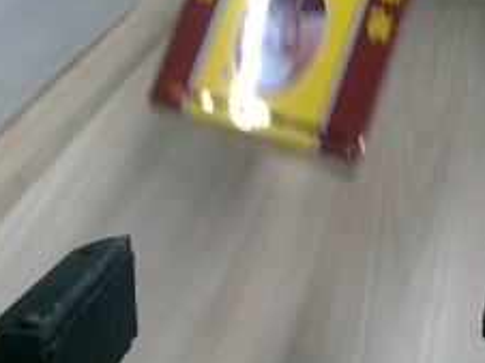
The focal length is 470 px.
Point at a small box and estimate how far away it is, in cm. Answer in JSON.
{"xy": [282, 46], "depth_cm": 15.4}
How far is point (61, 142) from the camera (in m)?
0.213
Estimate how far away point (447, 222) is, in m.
0.213
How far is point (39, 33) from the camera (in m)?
0.207
